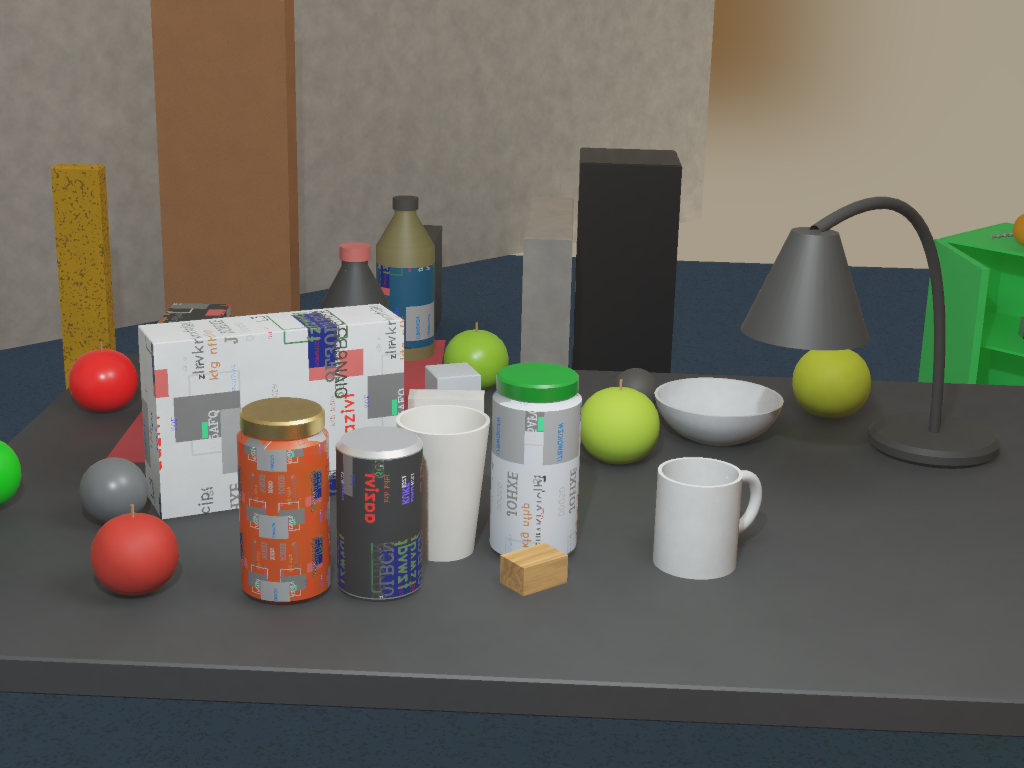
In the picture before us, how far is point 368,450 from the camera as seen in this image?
43.37 inches

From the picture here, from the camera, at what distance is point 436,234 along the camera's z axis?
4.89 m

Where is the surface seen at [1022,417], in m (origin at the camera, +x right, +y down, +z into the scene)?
(0.550, 0.036, 1.602)

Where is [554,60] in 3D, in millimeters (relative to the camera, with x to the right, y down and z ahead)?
(173, -1317, 6054)

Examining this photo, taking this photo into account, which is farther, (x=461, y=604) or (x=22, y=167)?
(x=22, y=167)

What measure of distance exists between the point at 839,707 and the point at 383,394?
50.7 centimetres

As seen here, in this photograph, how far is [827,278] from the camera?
1.24 m

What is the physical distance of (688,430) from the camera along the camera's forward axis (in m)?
1.47

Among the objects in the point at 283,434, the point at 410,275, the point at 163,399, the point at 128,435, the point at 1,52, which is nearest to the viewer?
the point at 283,434

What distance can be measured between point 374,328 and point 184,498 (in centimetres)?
22.0

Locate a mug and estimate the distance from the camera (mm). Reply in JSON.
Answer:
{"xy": [701, 516], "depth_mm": 1172}

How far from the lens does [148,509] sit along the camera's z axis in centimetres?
130.0

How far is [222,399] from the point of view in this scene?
1.27 meters

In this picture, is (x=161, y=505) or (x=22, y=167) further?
(x=22, y=167)

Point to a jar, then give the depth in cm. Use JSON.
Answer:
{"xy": [284, 500], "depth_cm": 109.5}

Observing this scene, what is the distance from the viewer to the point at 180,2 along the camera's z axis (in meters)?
3.70

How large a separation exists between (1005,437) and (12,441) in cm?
100.3

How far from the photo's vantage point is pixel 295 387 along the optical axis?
1293mm

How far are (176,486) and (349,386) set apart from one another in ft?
0.56
